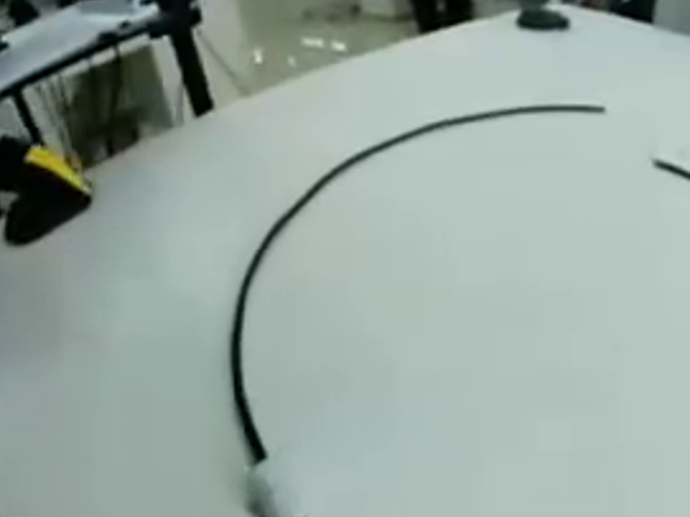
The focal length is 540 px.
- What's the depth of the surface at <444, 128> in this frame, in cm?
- 53 centimeters
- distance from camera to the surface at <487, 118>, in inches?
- 21 inches
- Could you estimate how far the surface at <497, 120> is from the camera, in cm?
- 53 centimeters
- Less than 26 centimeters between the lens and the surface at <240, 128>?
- no
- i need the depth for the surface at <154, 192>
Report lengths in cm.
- 49 centimeters
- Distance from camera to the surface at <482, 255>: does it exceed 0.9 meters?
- no
